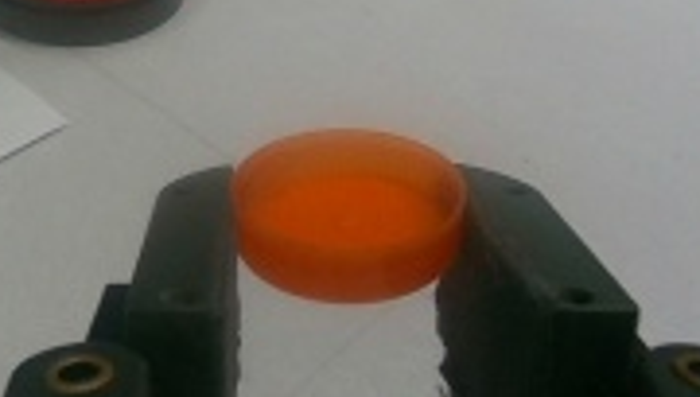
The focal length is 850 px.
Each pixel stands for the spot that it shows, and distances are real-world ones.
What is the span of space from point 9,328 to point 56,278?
0.053 ft

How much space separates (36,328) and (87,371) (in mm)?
118

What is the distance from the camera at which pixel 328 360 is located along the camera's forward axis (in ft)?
0.595

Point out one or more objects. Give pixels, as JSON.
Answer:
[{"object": "round cap", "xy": [348, 208]}]

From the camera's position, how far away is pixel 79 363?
0.068 m

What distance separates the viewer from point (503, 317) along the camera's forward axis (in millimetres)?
82

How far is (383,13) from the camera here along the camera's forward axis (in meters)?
0.286

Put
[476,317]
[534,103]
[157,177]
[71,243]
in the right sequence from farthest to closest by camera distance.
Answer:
1. [534,103]
2. [157,177]
3. [71,243]
4. [476,317]

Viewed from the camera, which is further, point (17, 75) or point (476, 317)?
point (17, 75)

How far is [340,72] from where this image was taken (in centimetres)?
25.8

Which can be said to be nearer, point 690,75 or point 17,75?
point 17,75

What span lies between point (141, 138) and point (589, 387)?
172 millimetres

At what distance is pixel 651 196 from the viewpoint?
234 millimetres

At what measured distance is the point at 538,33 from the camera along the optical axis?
0.287 m

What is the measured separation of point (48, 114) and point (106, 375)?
17.7 cm

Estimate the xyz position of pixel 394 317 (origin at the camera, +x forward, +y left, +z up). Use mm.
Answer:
(192, -10, -27)

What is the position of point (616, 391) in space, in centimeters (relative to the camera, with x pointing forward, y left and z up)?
(7.6, -2.3, -1.7)

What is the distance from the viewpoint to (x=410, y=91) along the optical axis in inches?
10.06
